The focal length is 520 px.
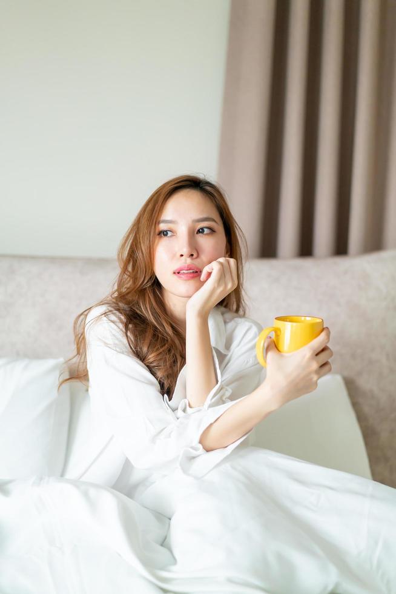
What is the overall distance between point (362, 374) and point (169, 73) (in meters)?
1.35

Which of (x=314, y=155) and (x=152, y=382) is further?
(x=314, y=155)

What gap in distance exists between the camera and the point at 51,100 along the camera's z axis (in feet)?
6.57

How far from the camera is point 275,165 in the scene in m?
2.13

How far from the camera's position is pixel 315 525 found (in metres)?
1.00

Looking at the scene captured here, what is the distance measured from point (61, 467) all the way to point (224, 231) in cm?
77

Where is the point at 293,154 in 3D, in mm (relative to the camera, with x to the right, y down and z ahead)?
(366, -541, 1996)

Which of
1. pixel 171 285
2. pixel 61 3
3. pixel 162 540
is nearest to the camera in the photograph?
pixel 162 540

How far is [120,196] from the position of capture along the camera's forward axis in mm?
2055

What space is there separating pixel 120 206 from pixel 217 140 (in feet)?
1.54

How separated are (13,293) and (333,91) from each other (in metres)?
1.38

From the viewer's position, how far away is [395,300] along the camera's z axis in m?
1.79

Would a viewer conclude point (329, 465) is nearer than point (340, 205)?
Yes

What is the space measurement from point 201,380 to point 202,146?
119 centimetres

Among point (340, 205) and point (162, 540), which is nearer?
point (162, 540)

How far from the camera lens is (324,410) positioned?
1.66 metres

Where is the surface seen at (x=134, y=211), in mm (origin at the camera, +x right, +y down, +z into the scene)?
(-250, -338, 2068)

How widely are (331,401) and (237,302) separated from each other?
0.45m

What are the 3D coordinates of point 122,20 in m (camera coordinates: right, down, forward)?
(-0.29, -1.07, 2.03)

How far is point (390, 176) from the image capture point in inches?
79.0

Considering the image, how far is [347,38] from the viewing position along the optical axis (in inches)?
81.5

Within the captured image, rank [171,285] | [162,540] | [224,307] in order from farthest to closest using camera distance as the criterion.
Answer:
[224,307] → [171,285] → [162,540]

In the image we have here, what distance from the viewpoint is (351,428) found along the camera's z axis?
1.66 metres
